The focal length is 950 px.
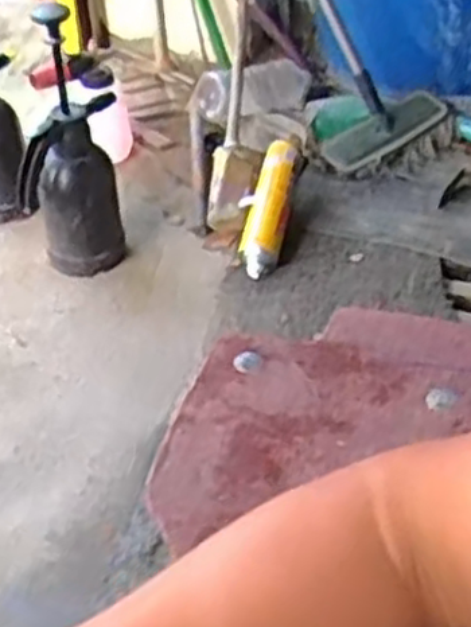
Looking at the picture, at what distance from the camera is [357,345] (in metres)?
1.389

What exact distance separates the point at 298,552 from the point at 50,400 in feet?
3.197

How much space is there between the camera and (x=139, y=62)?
203.3 centimetres

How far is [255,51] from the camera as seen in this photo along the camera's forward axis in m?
1.957

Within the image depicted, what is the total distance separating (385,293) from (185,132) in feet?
2.033

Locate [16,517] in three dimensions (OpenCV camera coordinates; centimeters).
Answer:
(-28.1, 26.2, 121.3)

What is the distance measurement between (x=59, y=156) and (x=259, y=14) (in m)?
0.669

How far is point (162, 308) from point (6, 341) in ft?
0.821

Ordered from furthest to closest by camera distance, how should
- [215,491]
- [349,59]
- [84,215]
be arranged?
[349,59] > [84,215] > [215,491]

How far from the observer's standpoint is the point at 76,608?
112.3cm

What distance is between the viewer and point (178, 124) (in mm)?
1919

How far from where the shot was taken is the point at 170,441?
1292 millimetres

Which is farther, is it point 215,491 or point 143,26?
point 143,26

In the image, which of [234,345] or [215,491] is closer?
[215,491]

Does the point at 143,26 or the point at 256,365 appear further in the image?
the point at 143,26

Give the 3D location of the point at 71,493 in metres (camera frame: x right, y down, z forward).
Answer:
(-0.213, 0.234, 1.232)

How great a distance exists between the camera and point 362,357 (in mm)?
1369

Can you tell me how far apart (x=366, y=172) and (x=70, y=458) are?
0.769 meters

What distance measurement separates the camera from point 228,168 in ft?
5.326

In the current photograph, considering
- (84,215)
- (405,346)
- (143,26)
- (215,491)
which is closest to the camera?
(215,491)

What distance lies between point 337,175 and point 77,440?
70.7 cm

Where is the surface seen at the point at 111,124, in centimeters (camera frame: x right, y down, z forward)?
(-23.7, -35.9, 179.7)

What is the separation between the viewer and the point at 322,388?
132.7cm
